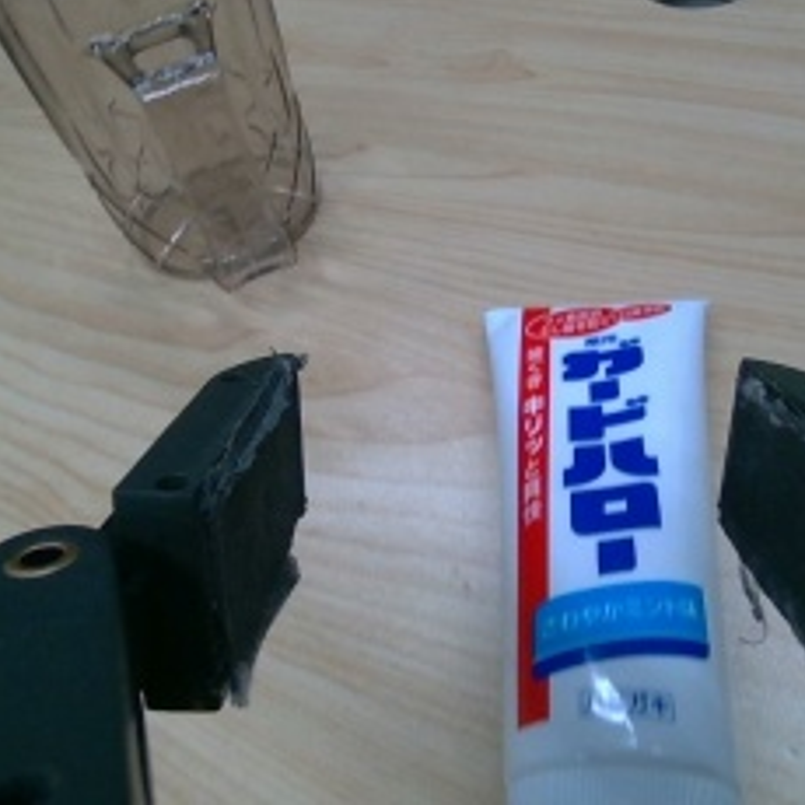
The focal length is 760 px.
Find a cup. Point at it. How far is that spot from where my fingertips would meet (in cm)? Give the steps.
Where the fingertips would meet: at (513, 429), depth ≈ 11.2 cm
Cup: at (141, 43), depth ≈ 19.5 cm
Ahead = object depth − fingertip depth = 19.5 − 11.2 = 8.3 cm
Right of the fingertips ≈ -8.9 cm
Down from the fingertips ≈ -9.4 cm
Distance = √(ahead² + right² + down²) = √(8.3² + (-8.9)² + (-9.4)²) = 15.4 cm
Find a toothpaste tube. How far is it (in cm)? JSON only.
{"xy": [617, 733], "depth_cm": 12.0}
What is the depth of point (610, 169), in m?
0.265
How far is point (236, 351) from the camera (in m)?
0.235
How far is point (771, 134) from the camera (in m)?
0.266
